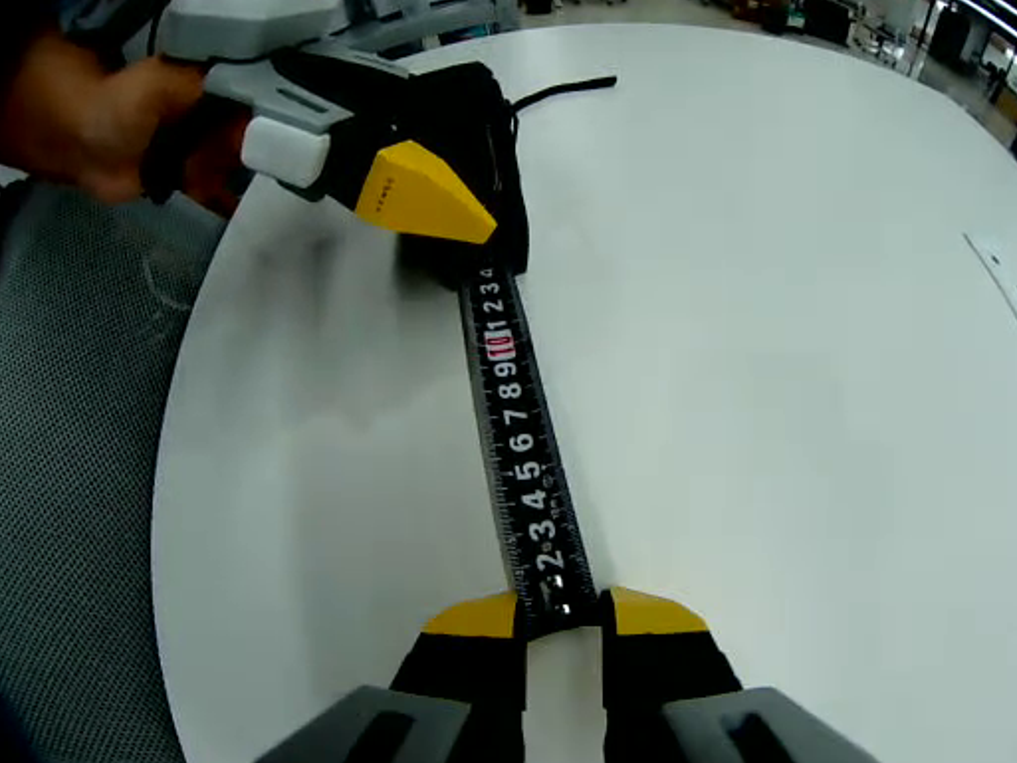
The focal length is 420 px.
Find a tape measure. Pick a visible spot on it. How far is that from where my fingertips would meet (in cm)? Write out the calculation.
Where the fingertips would meet: at (581, 586), depth ≈ 12.5 cm
Tape measure: at (534, 514), depth ≈ 12.0 cm
Ahead = object depth - fingertip depth = 12.0 - 12.5 = -0.5 cm
Right of the fingertips ≈ -1.4 cm
Down from the fingertips ≈ -2.7 cm
Distance = √(ahead² + right² + down²) = √((-0.5)² + (-1.4)² + (-2.7)²) = 3.1 cm
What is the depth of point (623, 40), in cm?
33.9
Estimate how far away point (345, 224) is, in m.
0.209
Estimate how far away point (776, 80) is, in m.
0.298
